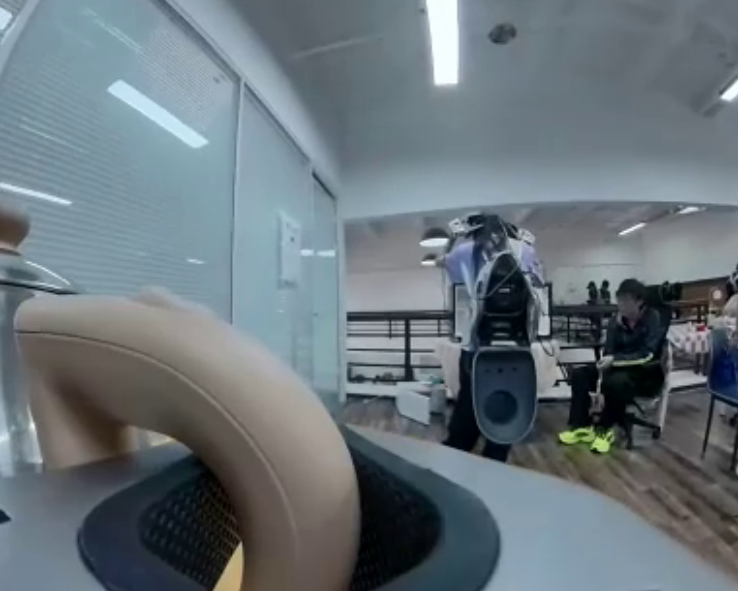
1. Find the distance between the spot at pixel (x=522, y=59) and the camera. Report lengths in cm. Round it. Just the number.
262
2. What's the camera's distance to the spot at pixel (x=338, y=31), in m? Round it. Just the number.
2.21
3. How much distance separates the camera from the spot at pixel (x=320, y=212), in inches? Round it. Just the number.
107
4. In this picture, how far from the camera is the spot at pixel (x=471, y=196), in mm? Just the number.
3252
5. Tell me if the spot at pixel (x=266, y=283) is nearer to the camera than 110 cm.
no
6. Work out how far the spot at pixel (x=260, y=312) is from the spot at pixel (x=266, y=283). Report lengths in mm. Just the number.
184
